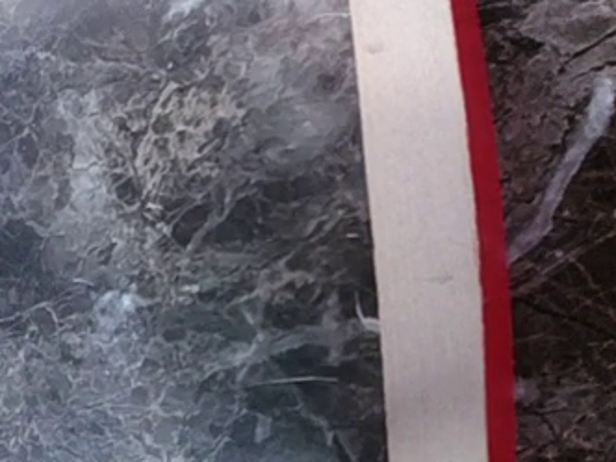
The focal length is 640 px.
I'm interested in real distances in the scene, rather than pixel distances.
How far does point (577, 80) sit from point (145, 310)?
10.1 centimetres

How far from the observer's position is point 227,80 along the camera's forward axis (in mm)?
129

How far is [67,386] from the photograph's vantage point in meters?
0.152

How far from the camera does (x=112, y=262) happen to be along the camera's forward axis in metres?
0.144

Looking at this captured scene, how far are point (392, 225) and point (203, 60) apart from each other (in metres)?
0.062

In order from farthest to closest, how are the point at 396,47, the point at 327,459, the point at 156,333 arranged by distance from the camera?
the point at 156,333
the point at 327,459
the point at 396,47

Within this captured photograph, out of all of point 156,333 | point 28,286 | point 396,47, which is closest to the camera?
point 396,47

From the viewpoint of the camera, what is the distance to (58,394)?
0.506ft

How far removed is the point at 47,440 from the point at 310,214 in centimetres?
10.1

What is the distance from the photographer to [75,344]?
0.151 meters

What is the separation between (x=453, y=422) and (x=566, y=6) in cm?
7.0

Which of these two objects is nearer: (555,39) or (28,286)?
(555,39)

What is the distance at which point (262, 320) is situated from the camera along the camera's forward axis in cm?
12.4

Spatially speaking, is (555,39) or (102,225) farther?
(102,225)

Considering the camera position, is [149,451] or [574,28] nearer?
[574,28]

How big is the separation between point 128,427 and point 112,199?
5.4 centimetres

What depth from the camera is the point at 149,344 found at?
0.138 meters

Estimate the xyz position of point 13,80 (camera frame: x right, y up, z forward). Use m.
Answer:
(-0.083, 0.044, 0.165)

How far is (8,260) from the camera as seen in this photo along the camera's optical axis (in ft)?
0.540

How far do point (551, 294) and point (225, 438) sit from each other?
7.3 cm

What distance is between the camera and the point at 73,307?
15.1 centimetres

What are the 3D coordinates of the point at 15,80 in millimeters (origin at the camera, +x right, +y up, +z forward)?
(-82, 44, 165)

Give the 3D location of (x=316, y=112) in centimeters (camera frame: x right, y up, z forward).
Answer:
(0.2, 2.2, 11.9)
